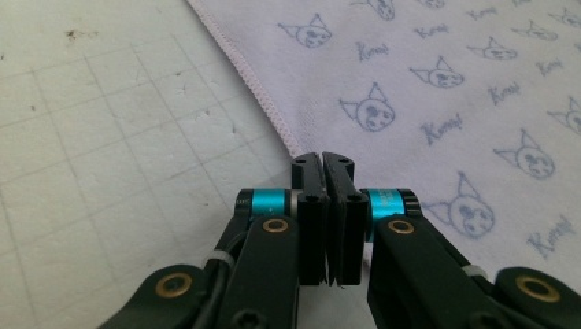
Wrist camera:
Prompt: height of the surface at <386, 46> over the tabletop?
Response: 0.0 inches.

